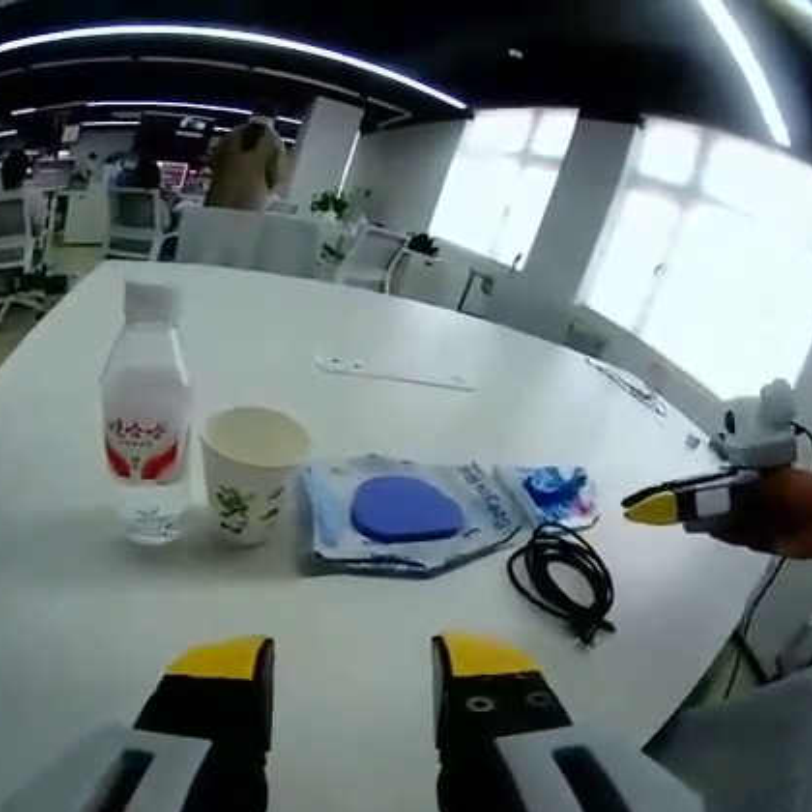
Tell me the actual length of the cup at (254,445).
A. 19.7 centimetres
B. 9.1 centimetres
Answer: B
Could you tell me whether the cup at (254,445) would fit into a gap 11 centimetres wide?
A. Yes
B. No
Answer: A
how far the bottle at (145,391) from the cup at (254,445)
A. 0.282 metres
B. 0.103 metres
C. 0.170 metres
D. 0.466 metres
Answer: B
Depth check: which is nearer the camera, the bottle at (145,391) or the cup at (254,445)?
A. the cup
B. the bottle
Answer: B
